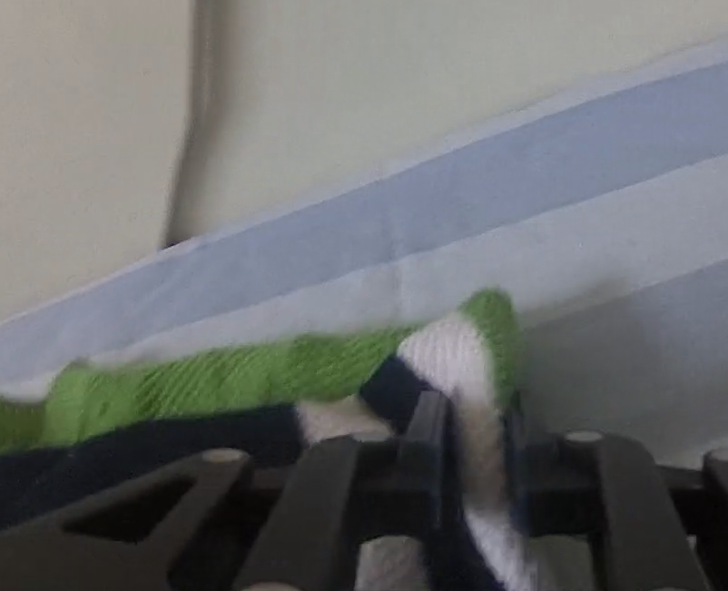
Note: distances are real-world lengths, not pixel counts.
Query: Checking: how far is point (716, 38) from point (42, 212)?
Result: Looks like 0.348 meters.
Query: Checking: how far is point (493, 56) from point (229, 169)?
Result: Looks like 0.133 meters.
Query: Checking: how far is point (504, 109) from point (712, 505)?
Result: Looks like 0.244 meters.
